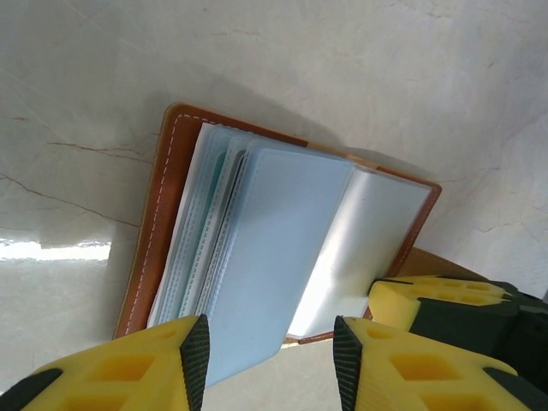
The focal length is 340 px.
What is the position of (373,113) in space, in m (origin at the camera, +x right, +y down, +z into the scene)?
(0.047, -0.042, 0.151)

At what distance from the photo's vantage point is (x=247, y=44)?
0.112m

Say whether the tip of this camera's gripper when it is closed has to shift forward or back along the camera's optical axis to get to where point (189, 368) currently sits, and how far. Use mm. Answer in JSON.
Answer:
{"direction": "back", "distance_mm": 19}

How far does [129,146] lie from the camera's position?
106mm

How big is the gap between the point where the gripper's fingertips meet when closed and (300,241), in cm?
4.4

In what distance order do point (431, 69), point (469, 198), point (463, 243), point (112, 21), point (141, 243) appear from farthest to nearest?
point (463, 243), point (469, 198), point (431, 69), point (141, 243), point (112, 21)

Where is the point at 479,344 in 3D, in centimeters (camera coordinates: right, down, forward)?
(9.1, 6.0, 14.4)

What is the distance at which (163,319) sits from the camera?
0.123 m

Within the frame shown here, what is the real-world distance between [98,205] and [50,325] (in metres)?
0.048

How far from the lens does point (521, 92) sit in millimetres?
202

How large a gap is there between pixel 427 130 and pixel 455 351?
13.3 cm

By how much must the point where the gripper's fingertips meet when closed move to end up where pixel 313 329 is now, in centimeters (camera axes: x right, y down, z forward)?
(2.4, 3.1, 9.0)

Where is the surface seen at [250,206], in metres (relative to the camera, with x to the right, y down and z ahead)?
(-0.006, 0.000, 0.108)

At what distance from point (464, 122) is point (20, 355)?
0.755 ft

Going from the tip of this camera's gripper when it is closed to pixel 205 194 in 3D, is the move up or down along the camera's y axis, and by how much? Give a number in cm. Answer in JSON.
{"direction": "up", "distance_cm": 3.9}

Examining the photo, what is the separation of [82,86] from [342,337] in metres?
0.098

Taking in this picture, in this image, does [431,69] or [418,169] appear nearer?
[431,69]

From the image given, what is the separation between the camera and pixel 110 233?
114 mm

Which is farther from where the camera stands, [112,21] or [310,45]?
[310,45]

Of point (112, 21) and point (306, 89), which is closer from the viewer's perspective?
point (112, 21)

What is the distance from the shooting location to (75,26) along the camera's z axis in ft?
0.290

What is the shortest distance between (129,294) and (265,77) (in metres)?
0.093

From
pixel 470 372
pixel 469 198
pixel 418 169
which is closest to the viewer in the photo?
pixel 470 372

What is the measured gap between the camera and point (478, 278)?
189 mm

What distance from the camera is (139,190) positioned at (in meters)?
0.113

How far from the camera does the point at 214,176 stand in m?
0.109
